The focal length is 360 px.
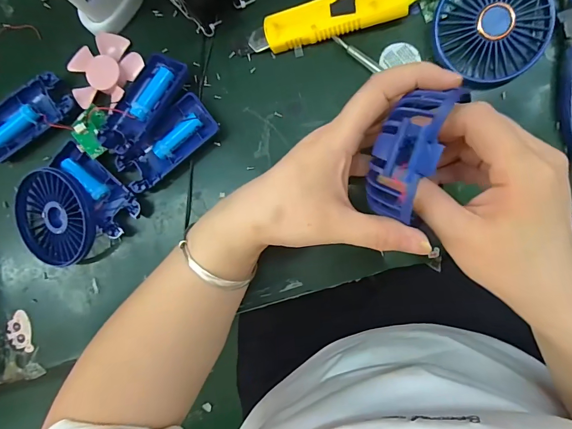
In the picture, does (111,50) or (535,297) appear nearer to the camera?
(535,297)

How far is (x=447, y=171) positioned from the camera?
24.4 cm

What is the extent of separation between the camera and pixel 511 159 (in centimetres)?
18.1

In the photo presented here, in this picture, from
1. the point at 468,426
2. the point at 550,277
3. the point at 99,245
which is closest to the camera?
the point at 550,277

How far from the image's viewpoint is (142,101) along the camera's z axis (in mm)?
308

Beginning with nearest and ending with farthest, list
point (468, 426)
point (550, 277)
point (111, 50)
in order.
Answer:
point (550, 277)
point (468, 426)
point (111, 50)

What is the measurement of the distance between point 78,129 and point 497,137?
31.9 cm

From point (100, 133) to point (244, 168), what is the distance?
0.414ft

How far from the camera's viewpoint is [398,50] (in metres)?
0.30

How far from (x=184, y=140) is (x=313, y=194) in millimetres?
156

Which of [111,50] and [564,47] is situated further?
[111,50]

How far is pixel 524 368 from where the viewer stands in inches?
13.18

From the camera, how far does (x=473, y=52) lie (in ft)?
0.92

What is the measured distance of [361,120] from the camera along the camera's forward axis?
0.689ft

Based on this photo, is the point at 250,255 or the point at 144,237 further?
the point at 144,237

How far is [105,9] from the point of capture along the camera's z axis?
311mm

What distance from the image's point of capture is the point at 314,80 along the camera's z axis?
0.31m

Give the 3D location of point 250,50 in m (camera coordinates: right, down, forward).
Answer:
(-0.031, -0.146, 0.318)

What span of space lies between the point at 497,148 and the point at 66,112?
346 millimetres

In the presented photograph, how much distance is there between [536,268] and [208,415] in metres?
1.04

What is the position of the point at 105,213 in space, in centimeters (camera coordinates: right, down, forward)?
(-16.4, -0.1, 32.8)

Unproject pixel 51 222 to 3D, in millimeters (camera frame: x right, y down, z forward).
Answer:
(-211, 8, 326)

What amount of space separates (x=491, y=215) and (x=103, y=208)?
12.15 inches
